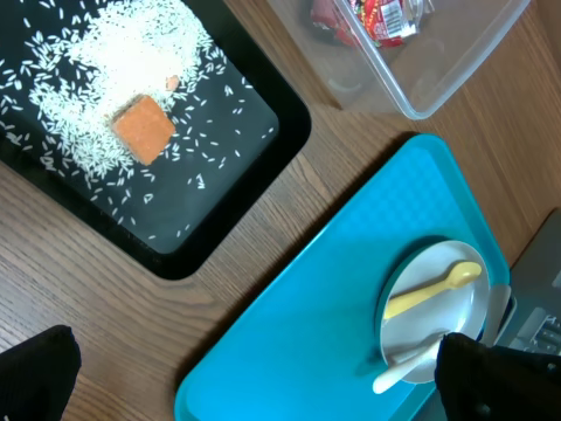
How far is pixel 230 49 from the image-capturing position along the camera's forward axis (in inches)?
12.50

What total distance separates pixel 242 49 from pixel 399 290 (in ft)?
1.062

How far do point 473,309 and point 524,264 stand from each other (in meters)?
0.110

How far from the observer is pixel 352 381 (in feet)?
1.511

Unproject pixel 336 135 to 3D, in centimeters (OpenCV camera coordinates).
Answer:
(5.6, -7.7, 39.0)

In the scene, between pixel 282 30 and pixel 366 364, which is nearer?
pixel 282 30

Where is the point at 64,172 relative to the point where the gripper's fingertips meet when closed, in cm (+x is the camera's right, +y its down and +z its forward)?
(-15.8, -6.3, 18.5)

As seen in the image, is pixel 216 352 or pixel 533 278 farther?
pixel 533 278

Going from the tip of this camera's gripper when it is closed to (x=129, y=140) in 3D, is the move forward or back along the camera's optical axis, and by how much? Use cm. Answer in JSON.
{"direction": "forward", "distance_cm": 18.1}

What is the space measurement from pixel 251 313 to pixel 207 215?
110 millimetres

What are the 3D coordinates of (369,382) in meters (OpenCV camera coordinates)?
(0.110, 0.214, 0.475)

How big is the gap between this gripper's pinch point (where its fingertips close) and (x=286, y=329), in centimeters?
32.1

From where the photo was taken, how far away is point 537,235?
577mm

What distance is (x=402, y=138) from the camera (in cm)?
43.0

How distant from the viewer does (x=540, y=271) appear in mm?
542

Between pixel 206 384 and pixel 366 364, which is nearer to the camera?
pixel 206 384

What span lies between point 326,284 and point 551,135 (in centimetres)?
40.5

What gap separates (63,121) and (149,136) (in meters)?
0.064

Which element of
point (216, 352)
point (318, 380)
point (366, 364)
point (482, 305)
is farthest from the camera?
point (482, 305)

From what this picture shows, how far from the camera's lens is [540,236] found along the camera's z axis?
57.2cm

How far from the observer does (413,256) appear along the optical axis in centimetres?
45.4

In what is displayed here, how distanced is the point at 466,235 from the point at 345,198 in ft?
0.660

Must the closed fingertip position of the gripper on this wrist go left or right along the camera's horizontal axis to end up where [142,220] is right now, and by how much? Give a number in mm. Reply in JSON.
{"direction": "left", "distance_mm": 110}

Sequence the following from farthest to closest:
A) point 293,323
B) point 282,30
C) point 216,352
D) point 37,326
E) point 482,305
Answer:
point 482,305 > point 293,323 > point 216,352 > point 282,30 > point 37,326

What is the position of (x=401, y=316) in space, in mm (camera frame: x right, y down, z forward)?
(147, 130, 473)

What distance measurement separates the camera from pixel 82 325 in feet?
1.010

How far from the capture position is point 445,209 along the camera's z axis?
47.7 cm
